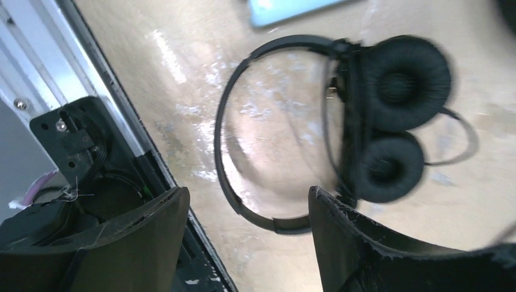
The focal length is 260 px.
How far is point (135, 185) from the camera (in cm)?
25.0
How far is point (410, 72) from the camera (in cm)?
17.6
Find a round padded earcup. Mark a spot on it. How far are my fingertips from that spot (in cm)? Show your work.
Where the fingertips would meet: at (248, 192), depth ~ 14.8 cm
Round padded earcup: at (407, 76), depth ~ 17.9 cm
Ahead = object depth - fingertip depth = 17.9 - 14.8 = 3.1 cm
Right of the fingertips ~ 10.8 cm
Down from the fingertips ~ -7.5 cm
Distance = sqrt(ahead**2 + right**2 + down**2) = sqrt(3.1**2 + 10.8**2 + (-7.5)**2) = 13.5 cm
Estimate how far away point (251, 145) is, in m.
0.25
